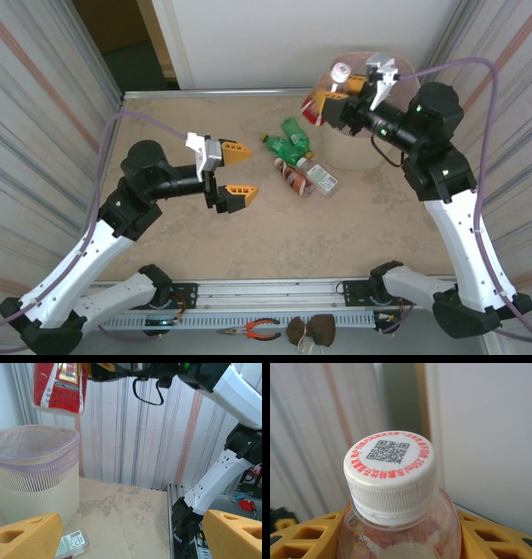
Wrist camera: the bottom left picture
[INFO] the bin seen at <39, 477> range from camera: 38.5 cm
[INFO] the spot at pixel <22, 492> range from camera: 40.7 cm
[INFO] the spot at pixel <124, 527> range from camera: 57.2 cm
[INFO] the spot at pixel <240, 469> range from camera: 39.4 cm
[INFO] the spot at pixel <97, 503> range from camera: 66.9 cm
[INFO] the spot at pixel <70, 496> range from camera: 51.0 cm
